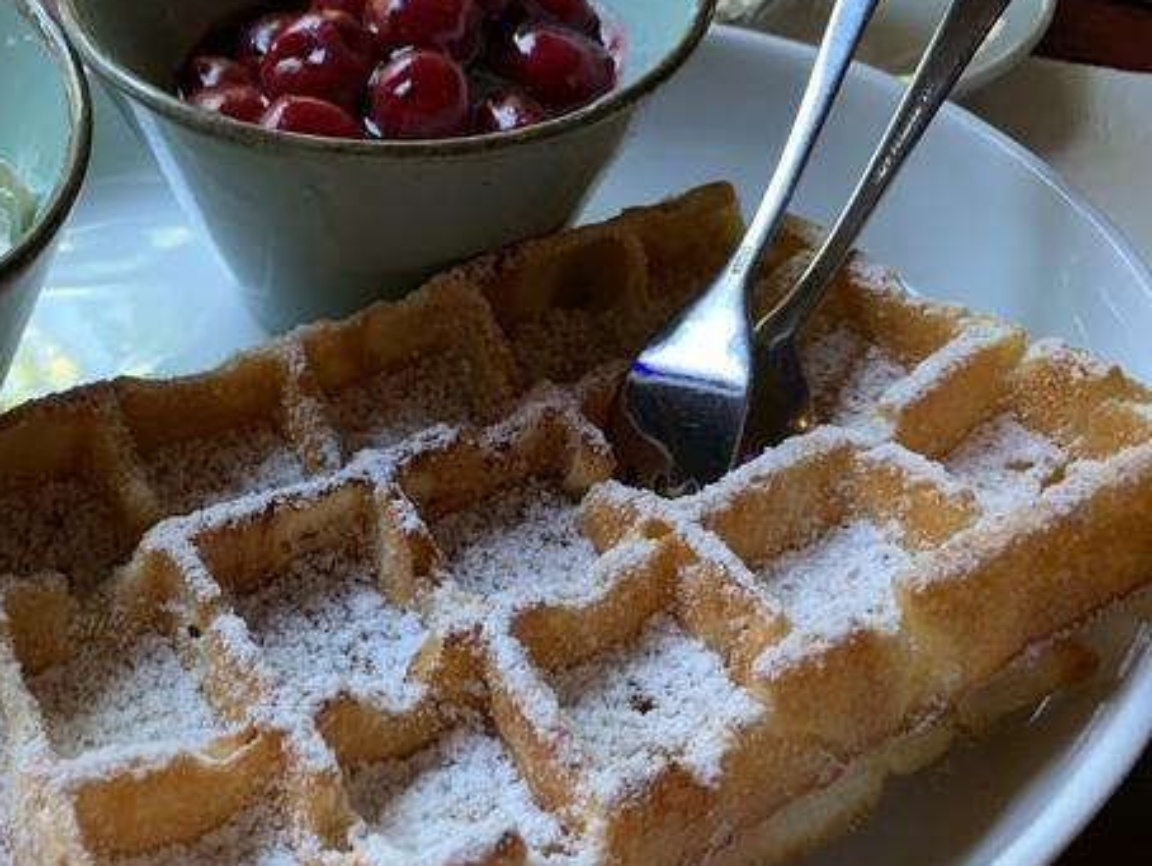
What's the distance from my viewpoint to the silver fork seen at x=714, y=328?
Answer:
Approximately 15.8 in.
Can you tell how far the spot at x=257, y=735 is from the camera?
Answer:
Approximately 13.9 in.
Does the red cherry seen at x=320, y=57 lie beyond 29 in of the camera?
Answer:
No.
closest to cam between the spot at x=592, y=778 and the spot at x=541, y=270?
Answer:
The spot at x=592, y=778.
